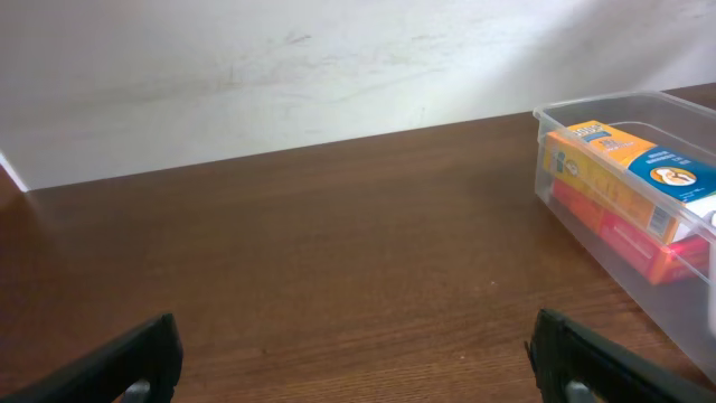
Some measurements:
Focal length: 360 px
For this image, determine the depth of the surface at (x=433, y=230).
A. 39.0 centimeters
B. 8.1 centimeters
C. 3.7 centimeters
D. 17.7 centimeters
A

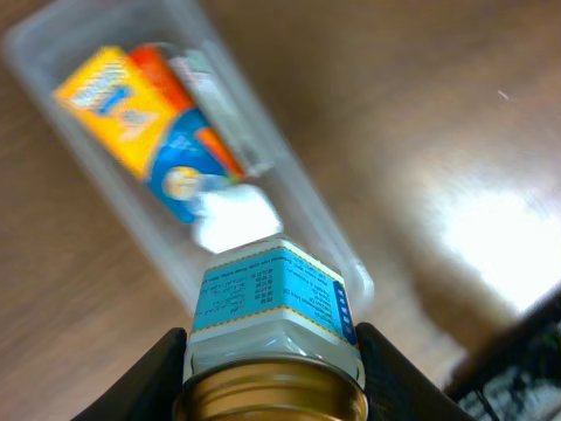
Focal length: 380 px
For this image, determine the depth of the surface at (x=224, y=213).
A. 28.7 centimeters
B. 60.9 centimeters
A

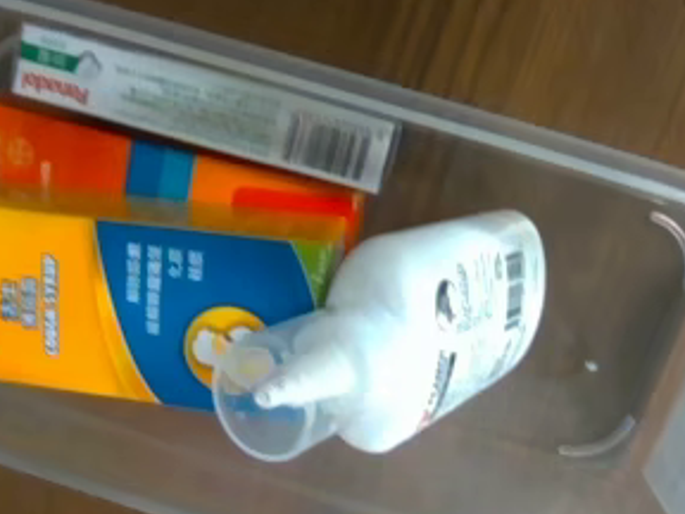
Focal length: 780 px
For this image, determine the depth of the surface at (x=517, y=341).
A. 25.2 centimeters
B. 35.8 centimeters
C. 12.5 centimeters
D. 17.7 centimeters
A

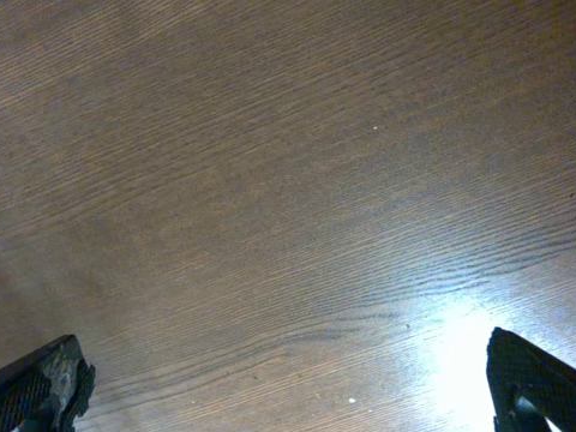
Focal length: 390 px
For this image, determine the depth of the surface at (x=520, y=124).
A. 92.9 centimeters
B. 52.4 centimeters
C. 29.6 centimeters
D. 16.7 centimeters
C

